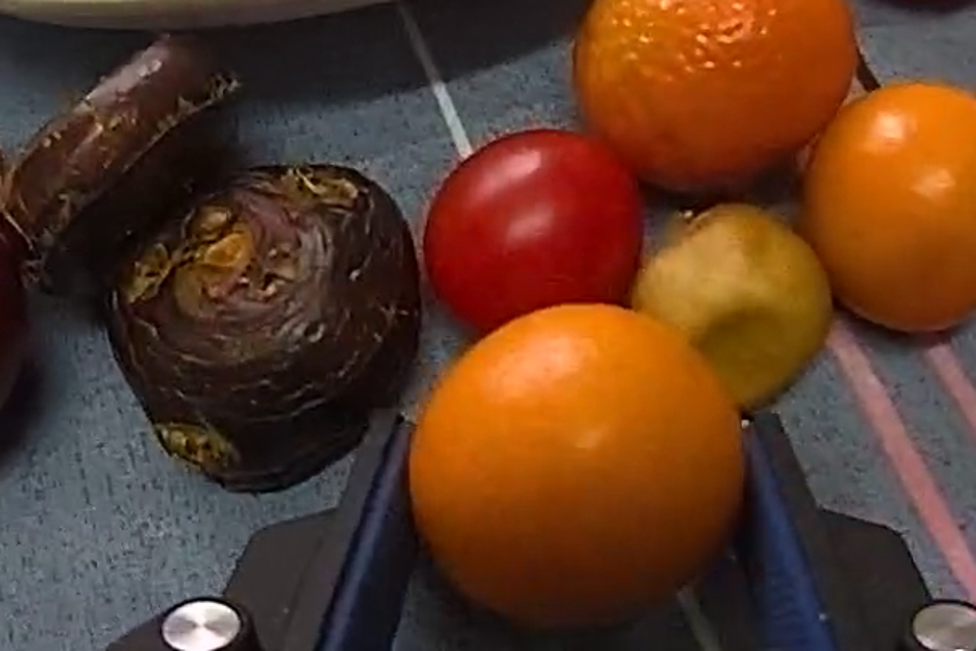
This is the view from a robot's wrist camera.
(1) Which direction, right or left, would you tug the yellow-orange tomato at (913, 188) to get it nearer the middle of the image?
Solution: left
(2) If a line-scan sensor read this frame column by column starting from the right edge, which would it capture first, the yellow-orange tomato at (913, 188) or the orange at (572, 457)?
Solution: the yellow-orange tomato
